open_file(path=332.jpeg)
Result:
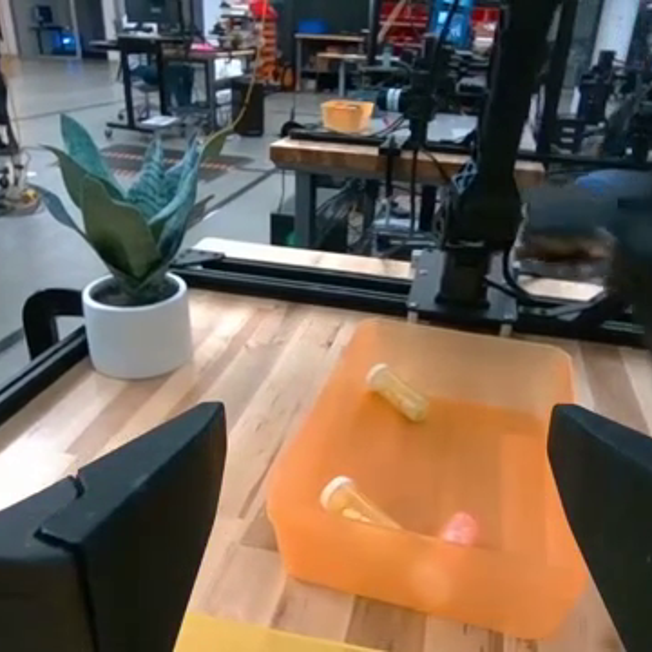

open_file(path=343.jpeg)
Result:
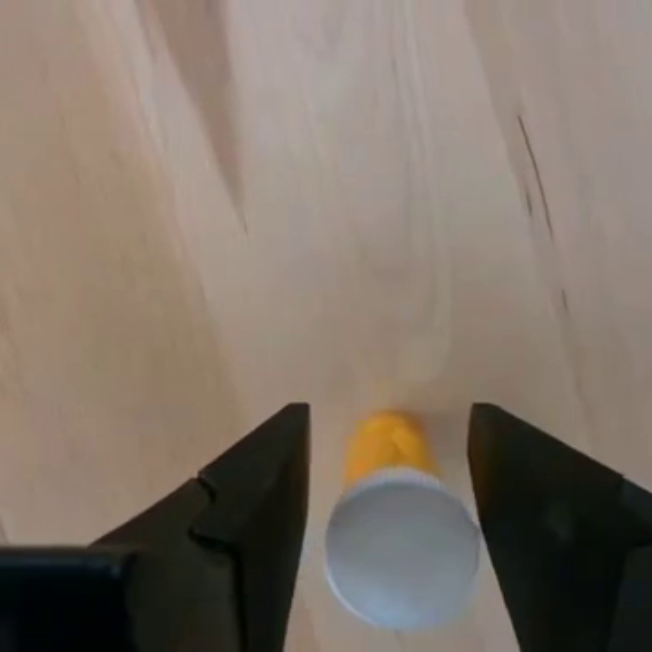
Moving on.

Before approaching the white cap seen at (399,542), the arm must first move 0.1 cm to the left and 1.2 cm down.
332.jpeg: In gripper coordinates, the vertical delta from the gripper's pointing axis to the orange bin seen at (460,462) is 21.6 cm down.
